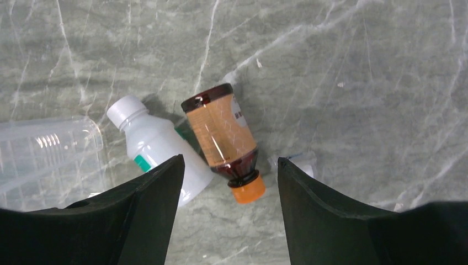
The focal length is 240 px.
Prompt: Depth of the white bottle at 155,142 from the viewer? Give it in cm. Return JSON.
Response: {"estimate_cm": 19}

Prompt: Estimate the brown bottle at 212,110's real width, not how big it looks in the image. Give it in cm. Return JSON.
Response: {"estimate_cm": 4}

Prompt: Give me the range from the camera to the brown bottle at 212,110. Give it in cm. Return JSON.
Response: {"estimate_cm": 18}

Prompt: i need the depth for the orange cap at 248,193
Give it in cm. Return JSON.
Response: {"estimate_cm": 20}

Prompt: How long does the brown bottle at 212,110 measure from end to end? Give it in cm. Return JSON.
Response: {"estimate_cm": 10}

